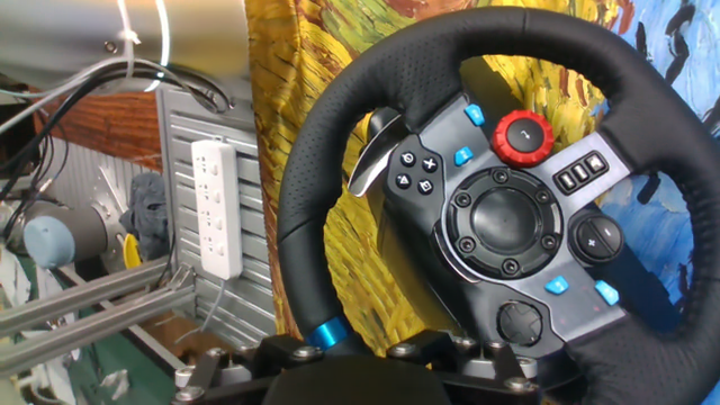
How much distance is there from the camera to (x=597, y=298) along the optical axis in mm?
294

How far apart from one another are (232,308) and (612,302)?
2.151ft

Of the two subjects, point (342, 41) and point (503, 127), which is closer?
point (503, 127)

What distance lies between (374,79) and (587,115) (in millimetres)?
204

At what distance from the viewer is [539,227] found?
0.31m

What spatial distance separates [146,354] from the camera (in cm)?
122.9

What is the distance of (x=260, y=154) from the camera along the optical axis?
0.63 m

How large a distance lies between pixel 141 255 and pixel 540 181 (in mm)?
956

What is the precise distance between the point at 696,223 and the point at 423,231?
0.16 m

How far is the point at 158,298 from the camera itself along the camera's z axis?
2.713 feet

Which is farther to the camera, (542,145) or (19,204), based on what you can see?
(19,204)

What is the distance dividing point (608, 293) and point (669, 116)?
110 mm

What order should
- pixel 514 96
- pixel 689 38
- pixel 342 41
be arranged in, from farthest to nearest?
pixel 342 41 → pixel 514 96 → pixel 689 38

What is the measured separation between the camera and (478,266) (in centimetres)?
30.3

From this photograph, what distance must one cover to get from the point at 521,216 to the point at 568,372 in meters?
0.09

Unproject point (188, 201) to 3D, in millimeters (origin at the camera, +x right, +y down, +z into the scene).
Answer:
(-289, 6, 840)

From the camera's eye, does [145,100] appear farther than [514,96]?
Yes

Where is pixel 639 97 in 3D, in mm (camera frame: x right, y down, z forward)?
(165, -60, 306)

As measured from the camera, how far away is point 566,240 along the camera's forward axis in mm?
307

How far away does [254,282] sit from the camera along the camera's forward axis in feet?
2.54

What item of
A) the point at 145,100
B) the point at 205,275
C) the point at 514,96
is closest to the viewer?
the point at 514,96

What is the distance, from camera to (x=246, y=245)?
0.76 meters

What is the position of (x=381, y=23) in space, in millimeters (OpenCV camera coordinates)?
(19, -179, 520)
